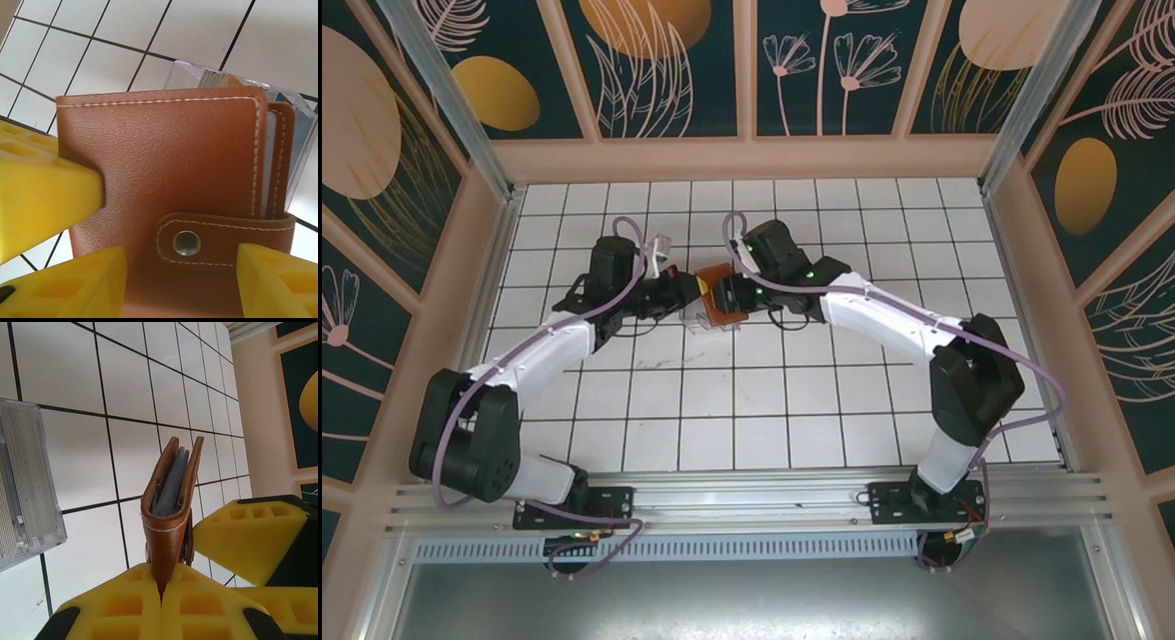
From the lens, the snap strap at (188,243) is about nine centimetres away.
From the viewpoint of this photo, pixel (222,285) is nine centimetres away.
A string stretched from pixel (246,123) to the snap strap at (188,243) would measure five centimetres.
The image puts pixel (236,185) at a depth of nine centimetres.
